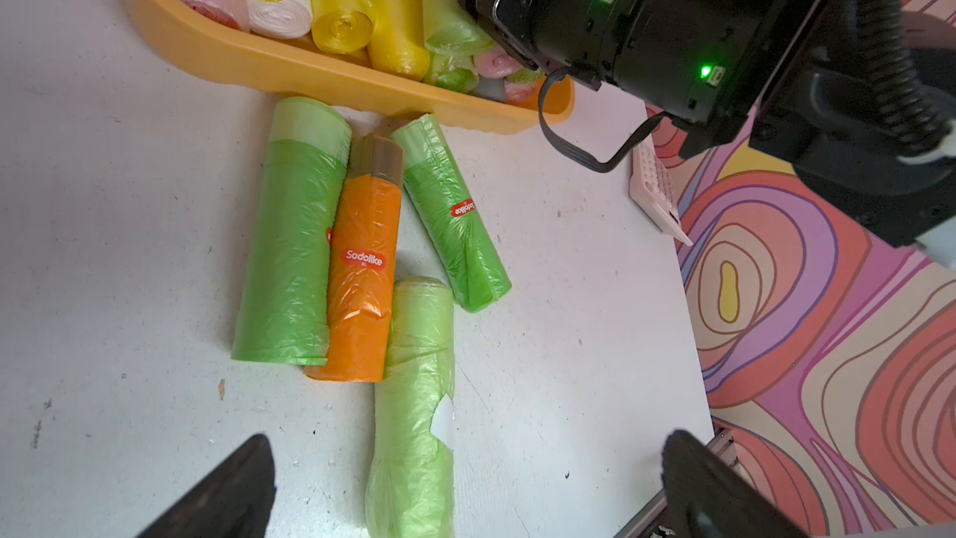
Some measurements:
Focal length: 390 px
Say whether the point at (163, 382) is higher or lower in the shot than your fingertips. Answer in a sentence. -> The point at (163, 382) is higher in the shot.
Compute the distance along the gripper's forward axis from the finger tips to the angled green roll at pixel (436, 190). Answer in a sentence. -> The approach depth from the fingertips to the angled green roll at pixel (436, 190) is about 8.5 inches.
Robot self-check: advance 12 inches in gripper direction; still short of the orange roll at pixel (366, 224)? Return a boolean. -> False
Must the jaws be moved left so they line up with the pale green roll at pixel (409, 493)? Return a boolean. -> True
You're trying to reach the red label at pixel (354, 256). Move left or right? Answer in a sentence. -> To grasp the red label at pixel (354, 256), the jaws have to slide left.
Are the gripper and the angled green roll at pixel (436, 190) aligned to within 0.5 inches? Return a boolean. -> False
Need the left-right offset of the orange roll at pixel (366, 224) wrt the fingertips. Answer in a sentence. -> The left/right displacement of the orange roll at pixel (366, 224) relative to the tool tip is 2.4 inches left.
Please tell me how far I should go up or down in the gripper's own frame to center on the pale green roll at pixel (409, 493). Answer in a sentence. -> To line the gripper up with the pale green roll at pixel (409, 493) in its own frame, it must move 5.3 inches down.
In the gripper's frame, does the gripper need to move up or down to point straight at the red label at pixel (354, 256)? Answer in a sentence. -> In the gripper's frame, pointing straight at the red label at pixel (354, 256) requires the gripper to move down.
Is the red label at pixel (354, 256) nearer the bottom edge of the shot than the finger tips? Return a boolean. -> False.
